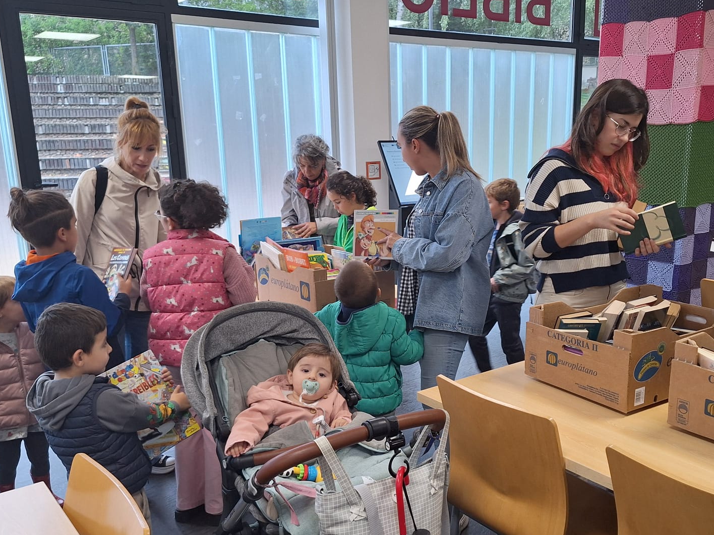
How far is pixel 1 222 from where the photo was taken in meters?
4.55

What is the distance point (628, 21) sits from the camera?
10.8ft

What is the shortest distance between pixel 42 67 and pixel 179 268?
8.66 feet

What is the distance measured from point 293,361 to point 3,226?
3176 mm

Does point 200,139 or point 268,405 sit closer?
point 268,405

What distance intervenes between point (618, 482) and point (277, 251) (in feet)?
7.73

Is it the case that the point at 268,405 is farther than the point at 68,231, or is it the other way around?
the point at 68,231

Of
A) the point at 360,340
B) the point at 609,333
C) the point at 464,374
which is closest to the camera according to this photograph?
the point at 609,333

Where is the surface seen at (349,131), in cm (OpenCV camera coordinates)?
(-6, -112, 564)

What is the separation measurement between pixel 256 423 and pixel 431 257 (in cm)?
92

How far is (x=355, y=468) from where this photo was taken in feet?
6.18

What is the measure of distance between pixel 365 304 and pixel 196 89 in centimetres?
326

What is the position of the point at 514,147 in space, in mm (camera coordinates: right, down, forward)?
(1716, -1304, 7314)

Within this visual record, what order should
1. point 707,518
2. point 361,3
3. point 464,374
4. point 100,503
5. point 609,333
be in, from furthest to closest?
point 361,3, point 464,374, point 609,333, point 100,503, point 707,518

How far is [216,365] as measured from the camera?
2253 mm

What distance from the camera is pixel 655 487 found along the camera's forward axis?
4.22ft

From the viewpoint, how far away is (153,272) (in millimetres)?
2688

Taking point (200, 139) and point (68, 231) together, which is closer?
point (68, 231)

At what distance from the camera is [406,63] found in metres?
6.23

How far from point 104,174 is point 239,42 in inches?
103

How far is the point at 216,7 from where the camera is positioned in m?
5.18

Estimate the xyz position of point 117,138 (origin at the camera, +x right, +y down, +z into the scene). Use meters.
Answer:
(-1.07, -0.57, 3.14)

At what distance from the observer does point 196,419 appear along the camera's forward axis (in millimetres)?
2428
